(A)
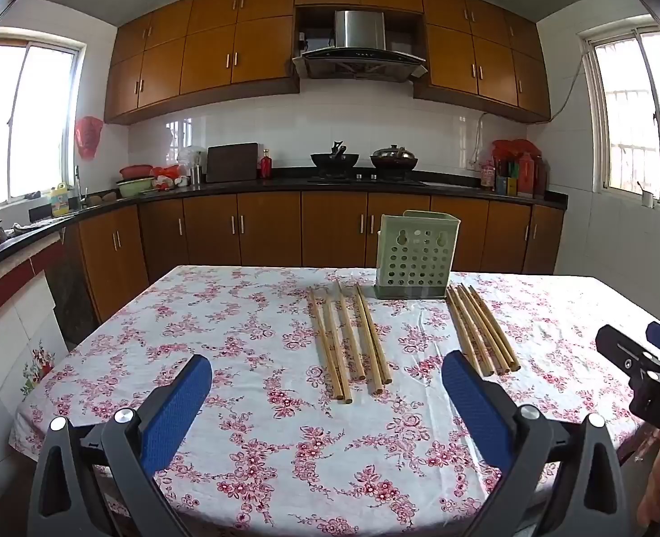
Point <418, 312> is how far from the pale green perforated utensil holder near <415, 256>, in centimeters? 9.0
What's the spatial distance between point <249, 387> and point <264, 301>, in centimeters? 20.2
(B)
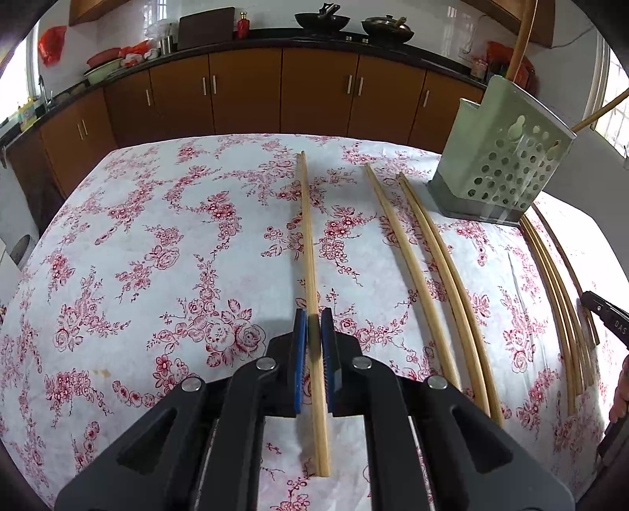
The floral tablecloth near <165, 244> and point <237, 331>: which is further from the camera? floral tablecloth near <165, 244>
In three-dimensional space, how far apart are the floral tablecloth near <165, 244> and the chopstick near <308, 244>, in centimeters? 10.5
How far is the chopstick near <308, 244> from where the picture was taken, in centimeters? 16.1
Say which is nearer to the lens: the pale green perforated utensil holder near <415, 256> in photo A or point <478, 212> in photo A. pale green perforated utensil holder near <415, 256> in photo A
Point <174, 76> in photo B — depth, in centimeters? 85.6
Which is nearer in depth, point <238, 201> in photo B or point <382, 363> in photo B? point <382, 363> in photo B
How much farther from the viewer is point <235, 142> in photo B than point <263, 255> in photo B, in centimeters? 9.2
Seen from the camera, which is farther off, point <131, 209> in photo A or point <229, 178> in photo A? point <229, 178> in photo A
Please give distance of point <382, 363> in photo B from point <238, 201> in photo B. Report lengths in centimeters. 16.3
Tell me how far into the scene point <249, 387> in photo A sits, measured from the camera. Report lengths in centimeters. 25.8
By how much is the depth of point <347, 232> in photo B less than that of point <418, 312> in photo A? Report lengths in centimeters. 23.9
